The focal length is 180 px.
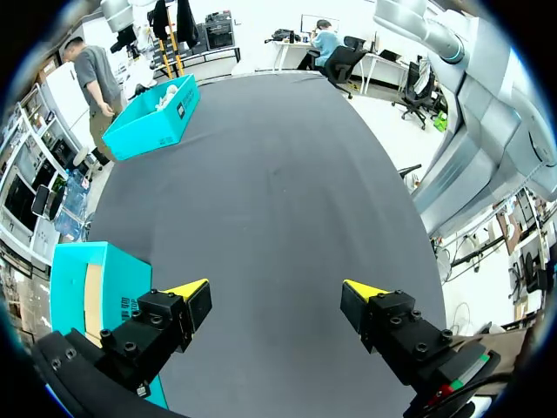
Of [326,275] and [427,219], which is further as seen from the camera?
[427,219]

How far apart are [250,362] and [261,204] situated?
31.9 cm

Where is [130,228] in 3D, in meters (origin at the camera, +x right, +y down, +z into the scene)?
(-0.380, 0.039, 0.363)

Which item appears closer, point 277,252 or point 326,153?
point 277,252

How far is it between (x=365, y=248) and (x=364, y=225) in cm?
5.2

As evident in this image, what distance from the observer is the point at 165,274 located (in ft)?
1.030

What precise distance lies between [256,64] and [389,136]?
2395mm

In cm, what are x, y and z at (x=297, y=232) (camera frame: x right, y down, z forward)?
(4.0, 3.8, 36.1)

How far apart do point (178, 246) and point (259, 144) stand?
0.340m

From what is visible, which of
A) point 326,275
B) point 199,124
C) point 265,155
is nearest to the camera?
point 326,275

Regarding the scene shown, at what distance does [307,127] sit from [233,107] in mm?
307

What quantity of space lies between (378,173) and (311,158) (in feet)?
0.628

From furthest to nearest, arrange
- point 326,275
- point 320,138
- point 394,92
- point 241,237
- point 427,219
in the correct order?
point 394,92 → point 427,219 → point 320,138 → point 241,237 → point 326,275

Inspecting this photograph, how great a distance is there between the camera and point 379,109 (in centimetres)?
207.5

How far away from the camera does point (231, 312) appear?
0.940 feet

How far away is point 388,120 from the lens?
192.4 cm

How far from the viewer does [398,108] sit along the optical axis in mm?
2191

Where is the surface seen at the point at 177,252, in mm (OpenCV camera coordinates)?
(-209, 82, 338)

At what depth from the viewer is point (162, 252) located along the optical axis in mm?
338

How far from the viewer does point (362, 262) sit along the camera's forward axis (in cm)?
32.8

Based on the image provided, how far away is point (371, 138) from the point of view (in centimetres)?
51.7

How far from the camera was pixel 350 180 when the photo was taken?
0.426 metres

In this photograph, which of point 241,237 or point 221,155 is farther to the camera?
point 221,155
